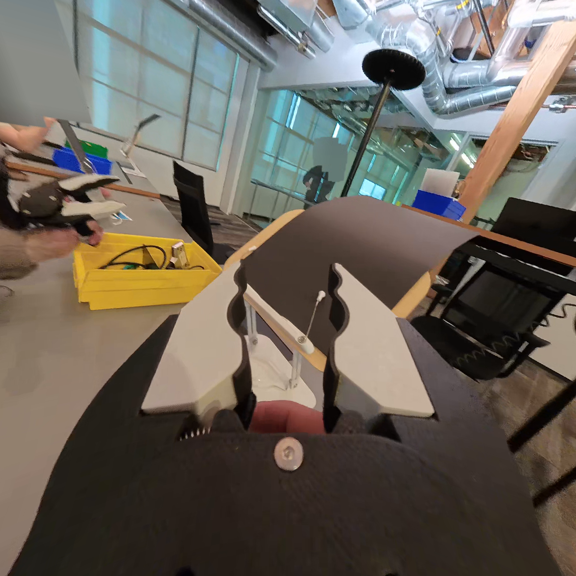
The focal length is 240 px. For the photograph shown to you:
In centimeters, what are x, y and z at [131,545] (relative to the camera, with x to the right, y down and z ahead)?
(-2.5, 4.1, 3.8)

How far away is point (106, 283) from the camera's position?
19.19 inches

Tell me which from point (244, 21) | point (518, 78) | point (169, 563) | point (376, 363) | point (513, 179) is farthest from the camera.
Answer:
point (244, 21)

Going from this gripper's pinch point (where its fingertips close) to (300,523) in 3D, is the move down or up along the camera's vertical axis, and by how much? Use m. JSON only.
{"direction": "down", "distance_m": 0.055}

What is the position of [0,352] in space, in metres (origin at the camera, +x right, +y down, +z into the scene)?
(-0.439, 0.098, 0.369)

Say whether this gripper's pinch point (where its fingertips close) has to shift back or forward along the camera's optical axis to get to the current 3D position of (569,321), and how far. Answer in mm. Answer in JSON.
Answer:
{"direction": "forward", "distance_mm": 2745}

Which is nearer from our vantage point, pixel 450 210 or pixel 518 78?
pixel 450 210

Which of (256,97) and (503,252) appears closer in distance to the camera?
(503,252)

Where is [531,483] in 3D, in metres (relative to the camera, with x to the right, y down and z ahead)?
(1.435, 1.155, 1.426)

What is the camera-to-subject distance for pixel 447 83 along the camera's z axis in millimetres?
2767

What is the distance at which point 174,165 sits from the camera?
56.70 inches

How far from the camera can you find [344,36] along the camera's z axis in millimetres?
3094

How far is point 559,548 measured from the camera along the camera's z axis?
3.726ft

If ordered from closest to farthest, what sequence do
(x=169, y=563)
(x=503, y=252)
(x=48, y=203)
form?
(x=169, y=563), (x=48, y=203), (x=503, y=252)

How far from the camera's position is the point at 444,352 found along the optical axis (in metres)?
1.397

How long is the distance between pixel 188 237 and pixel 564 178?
12.981 feet

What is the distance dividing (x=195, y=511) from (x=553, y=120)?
431.2 centimetres

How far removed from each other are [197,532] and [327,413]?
0.281 m

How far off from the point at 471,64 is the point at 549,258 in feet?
9.253

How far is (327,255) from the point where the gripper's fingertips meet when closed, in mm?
304

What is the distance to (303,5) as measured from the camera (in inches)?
108.77

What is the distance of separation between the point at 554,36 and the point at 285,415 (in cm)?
310.4

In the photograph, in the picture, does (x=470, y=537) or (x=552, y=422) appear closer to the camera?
(x=470, y=537)

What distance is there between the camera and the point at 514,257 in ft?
4.009

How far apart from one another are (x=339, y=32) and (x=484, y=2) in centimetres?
158.3

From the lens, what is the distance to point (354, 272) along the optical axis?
0.407m

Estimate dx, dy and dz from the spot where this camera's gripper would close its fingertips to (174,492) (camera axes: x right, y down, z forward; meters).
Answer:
(-0.021, 0.052, -0.108)
